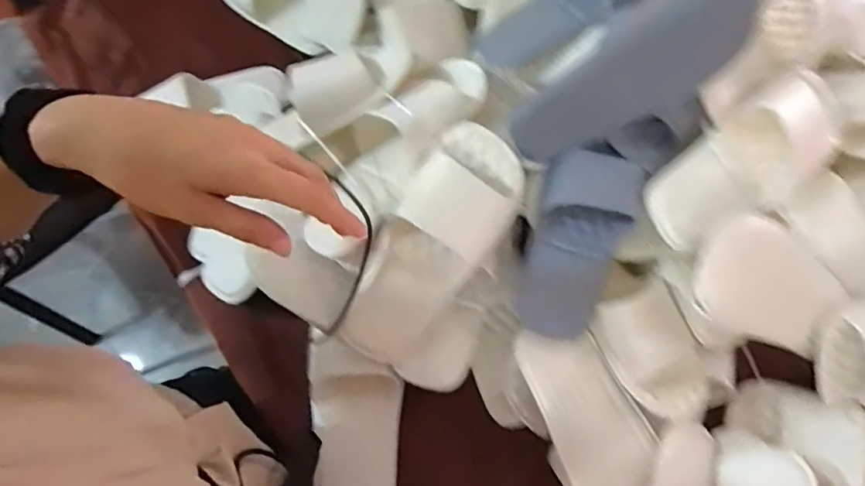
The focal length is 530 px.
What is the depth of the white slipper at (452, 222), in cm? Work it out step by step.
Opposite edges: (502, 141), (356, 348)
Actual span across the line of sight ≈ 26.1 cm
Span in the image = √((502 − 356)² + (348 − 141)²) = 253 px
Distance = focal length × actual span ÷ span in the image = 530 × 26.1 ÷ 253 = 54.7 cm
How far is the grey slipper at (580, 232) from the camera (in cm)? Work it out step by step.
Opposite edges: (601, 152), (556, 339)
Actual span across the line of sight ≈ 20.5 cm
Span in the image = √((601 − 556)² + (339 − 152)²) = 192 px
Distance = focal length × actual span ÷ span in the image = 530 × 20.5 ÷ 192 = 56.6 cm
